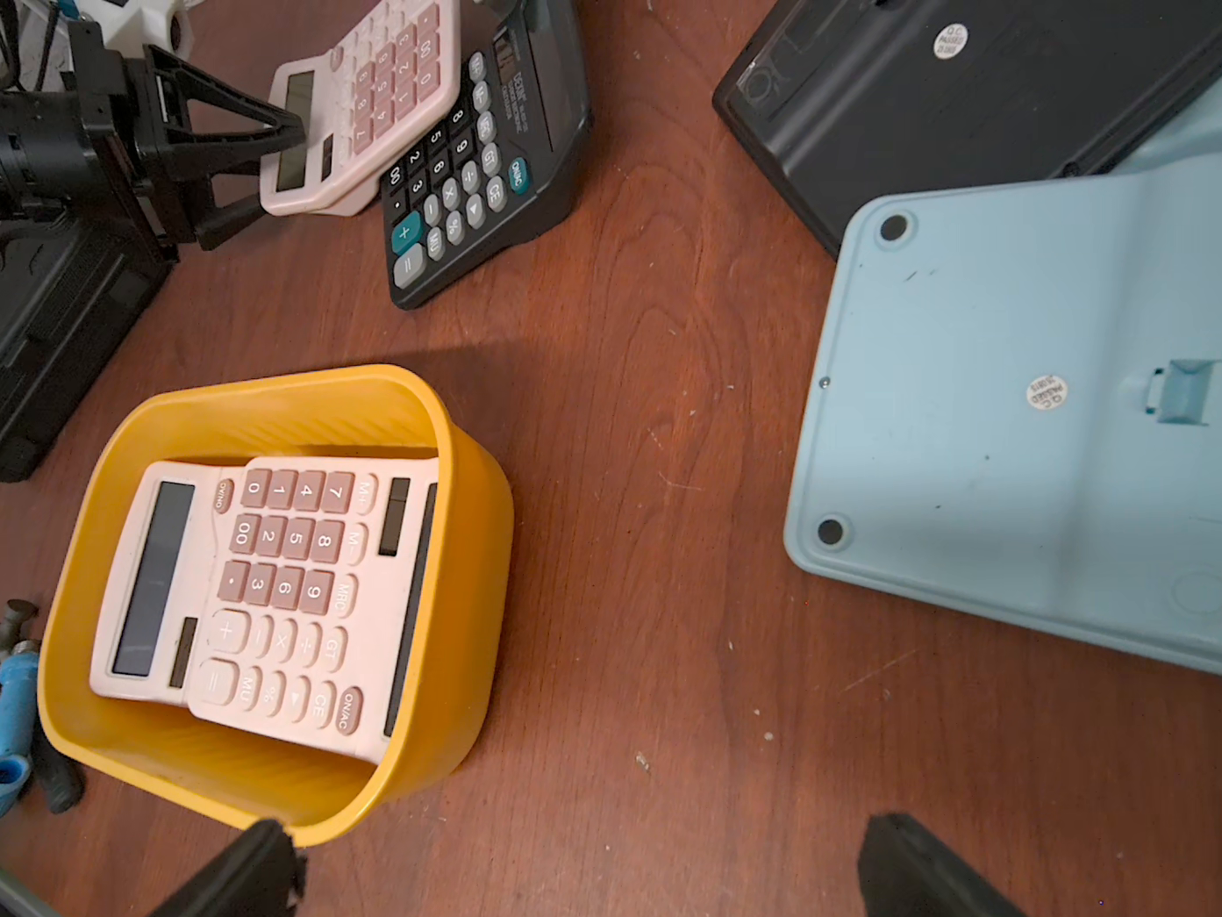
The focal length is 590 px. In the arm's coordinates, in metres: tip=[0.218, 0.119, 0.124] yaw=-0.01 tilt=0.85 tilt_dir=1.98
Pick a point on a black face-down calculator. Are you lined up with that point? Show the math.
Black face-down calculator: at (955, 82)
Where the gripper would land if lowered vertically: (736, 776)
Gap right in the picture ≈ 0.089 m
Gap up in the picture ≈ 0.199 m
Picture right, in the arm's axes = (cos(yaw), sin(yaw)) = (cos(-0.01), sin(-0.01)) = (1.000, -0.010)
Picture up, in the arm's axes = (-sin(yaw), cos(yaw)) = (0.010, 1.000)
Move = gap right × picture right + gap up × picture up = 0.089 × (1.000, -0.010) + 0.199 × (0.010, 1.000) = (0.091, 0.198) m
New position = tip + move = (0.218, 0.119) + (0.091, 0.198) = (0.309, 0.317) m
Length of the move = √(0.091² + 0.198²) = 0.218 m
Lined up (within 0.02 m)? 0.218 ≥ 0.02, so no
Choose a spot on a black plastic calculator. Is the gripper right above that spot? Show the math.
Black plastic calculator: at (470, 182)
Where the gripper would land if lowered vertically: (736, 776)
Gap right in the picture ≈ -0.111 m
Gap up in the picture ≈ 0.255 m
Picture right, in the arm's axes = (cos(yaw), sin(yaw)) = (cos(-0.01), sin(-0.01)) = (1.000, -0.010)
Picture up, in the arm's axes = (-sin(yaw), cos(yaw)) = (0.010, 1.000)
Move = gap right × picture right + gap up × picture up = -0.111 × (1.000, -0.010) + 0.255 × (0.010, 1.000) = (-0.108, 0.256) m
New position = tip + move = (0.218, 0.119) + (-0.108, 0.256) = (0.110, 0.375) m
Length of the move = √((-0.108)² + 0.256²) = 0.278 m
Lined up (within 0.02 m)? 0.278 ≥ 0.02, so no
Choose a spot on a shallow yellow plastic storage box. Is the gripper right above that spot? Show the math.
Shallow yellow plastic storage box: at (281, 383)
Where the gripper would land if lowered vertically: (736, 776)
Gap right in the picture ≈ -0.170 m
Gap up in the picture ≈ 0.143 m
Picture right, in the arm's axes = (cos(yaw), sin(yaw)) = (cos(-0.01), sin(-0.01)) = (1.000, -0.010)
Picture up, in the arm's axes = (-sin(yaw), cos(yaw)) = (0.010, 1.000)
Move = gap right × picture right + gap up × picture up = -0.170 × (1.000, -0.010) + 0.143 × (0.010, 1.000) = (-0.169, 0.145) m
New position = tip + move = (0.218, 0.119) + (-0.169, 0.145) = (0.049, 0.264) m
Length of the move = √((-0.169)² + 0.145²) = 0.223 m
Lined up (within 0.02 m)? 0.223 ≥ 0.02, so no
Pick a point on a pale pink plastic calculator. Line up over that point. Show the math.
Pale pink plastic calculator: at (361, 101)
Where the gripper would land if lowered vertically: (736, 776)
Gap right in the picture ≈ -0.180 m
Gap up in the picture ≈ 0.324 m
Picture right, in the arm's axes = (cos(yaw), sin(yaw)) = (cos(-0.01), sin(-0.01)) = (1.000, -0.010)
Picture up, in the arm's axes = (-sin(yaw), cos(yaw)) = (0.010, 1.000)
Move = gap right × picture right + gap up × picture up = -0.180 × (1.000, -0.010) + 0.324 × (0.010, 1.000) = (-0.177, 0.326) m
New position = tip + move = (0.218, 0.119) + (-0.177, 0.326) = (0.041, 0.445) m
Length of the move = √((-0.177)² + 0.326²) = 0.371 m
Lined up to begin with (within 0.02 m)? 0.371 ≥ 0.02, so no
